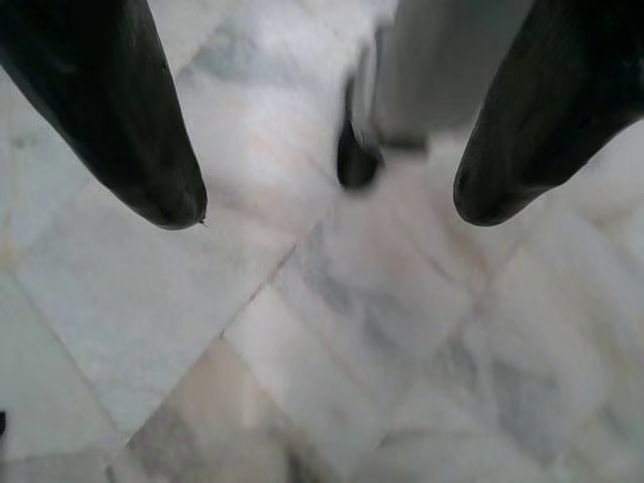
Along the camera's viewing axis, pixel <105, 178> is 7.1 cm out.
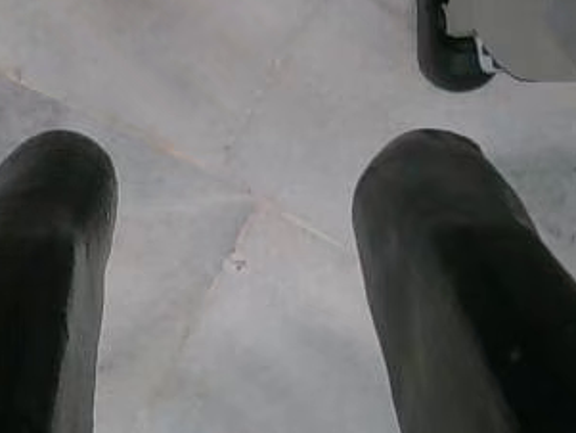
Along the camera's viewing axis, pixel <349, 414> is 68.7 cm out.
